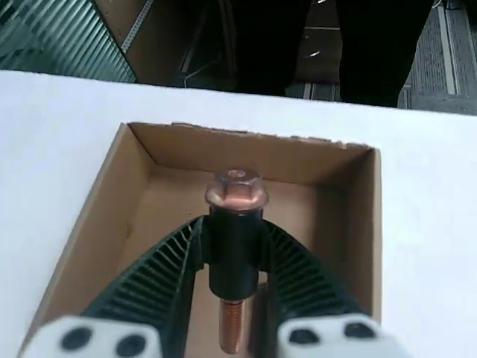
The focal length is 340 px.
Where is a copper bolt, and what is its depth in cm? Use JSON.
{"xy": [231, 321], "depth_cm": 14.3}
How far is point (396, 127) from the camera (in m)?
0.253
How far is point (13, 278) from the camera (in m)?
0.227
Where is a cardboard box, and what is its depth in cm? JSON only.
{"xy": [323, 184], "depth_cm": 23.0}
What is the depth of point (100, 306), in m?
0.085
